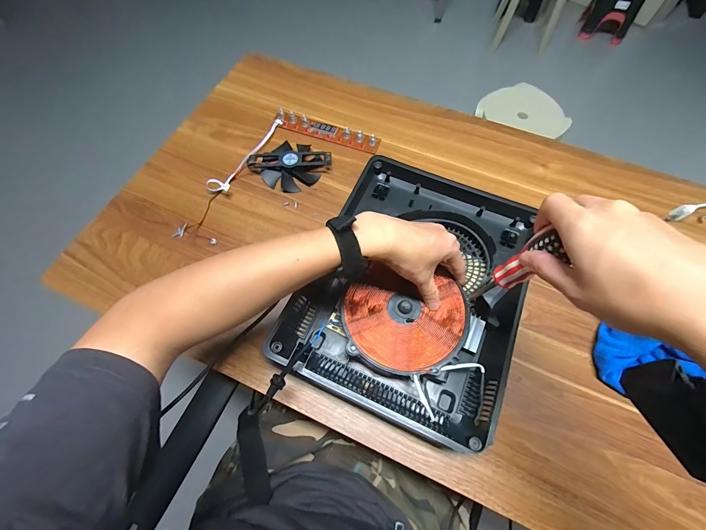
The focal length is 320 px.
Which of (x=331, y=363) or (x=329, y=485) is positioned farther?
(x=329, y=485)

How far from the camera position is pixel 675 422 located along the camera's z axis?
207 mm

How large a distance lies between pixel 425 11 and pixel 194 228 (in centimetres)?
234.6

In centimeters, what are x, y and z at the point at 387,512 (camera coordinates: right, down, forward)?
(5.1, 36.1, 47.2)

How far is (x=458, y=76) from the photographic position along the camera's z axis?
1951 millimetres

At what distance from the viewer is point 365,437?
15.57 inches

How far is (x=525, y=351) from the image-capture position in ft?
1.441

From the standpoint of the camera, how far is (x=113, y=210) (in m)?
0.534

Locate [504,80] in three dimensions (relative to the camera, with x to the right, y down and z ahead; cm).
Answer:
(102.7, -124.9, 219.5)

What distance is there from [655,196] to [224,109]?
0.795 m

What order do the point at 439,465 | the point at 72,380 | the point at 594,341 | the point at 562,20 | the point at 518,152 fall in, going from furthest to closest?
the point at 562,20 → the point at 518,152 → the point at 594,341 → the point at 439,465 → the point at 72,380

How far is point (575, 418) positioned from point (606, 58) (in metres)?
2.626

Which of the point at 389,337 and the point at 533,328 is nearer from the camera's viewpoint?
the point at 389,337

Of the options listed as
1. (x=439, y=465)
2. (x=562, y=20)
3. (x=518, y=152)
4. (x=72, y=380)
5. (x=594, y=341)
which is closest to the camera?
(x=72, y=380)

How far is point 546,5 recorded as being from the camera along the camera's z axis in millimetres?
1963

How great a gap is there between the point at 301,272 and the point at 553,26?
231.8cm

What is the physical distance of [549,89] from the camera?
7.255ft

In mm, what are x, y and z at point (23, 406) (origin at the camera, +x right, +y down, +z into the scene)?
(-224, 97, 221)

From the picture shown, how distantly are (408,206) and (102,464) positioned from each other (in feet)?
1.456

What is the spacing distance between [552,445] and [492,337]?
142 mm

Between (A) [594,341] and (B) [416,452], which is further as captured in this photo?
(A) [594,341]

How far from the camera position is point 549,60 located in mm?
2124

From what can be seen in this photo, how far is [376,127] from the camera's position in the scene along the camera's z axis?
0.607 meters
